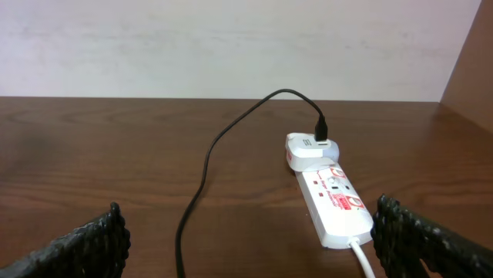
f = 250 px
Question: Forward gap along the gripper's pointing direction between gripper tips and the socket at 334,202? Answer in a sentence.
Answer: That'd be 167 millimeters.

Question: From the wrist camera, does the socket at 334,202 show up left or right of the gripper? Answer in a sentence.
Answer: I'm going with right.

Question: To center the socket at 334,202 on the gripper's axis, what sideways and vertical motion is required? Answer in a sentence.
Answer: Move the gripper 107 millimeters to the right and 122 millimeters down.

